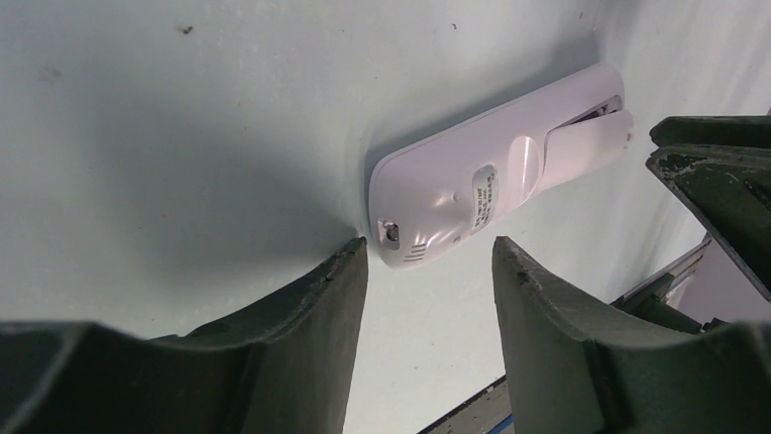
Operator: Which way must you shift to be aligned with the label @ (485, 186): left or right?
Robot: Right
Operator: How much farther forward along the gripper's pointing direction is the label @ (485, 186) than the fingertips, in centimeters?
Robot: 1.7cm
